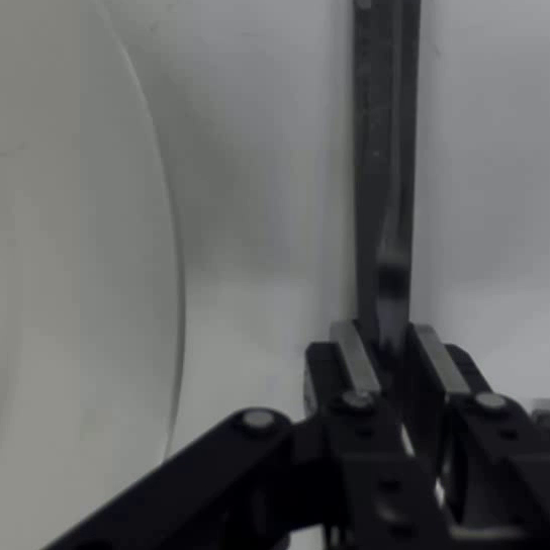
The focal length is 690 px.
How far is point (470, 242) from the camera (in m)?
0.165
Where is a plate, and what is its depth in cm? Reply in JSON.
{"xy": [86, 177], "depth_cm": 15.0}
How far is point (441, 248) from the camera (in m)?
0.166
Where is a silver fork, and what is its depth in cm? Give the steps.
Position in the image: (385, 126)
Endpoints: (352, 147), (415, 149)
Size in pixels = sqrt((415 - 352)^2 + (149 - 147)^2) = 63 px
Real size: about 1.4 cm
Depth = focal length * real size / size in pixels = 690 * 1.4 / 63 = 15.3 cm
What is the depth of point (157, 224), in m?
0.147
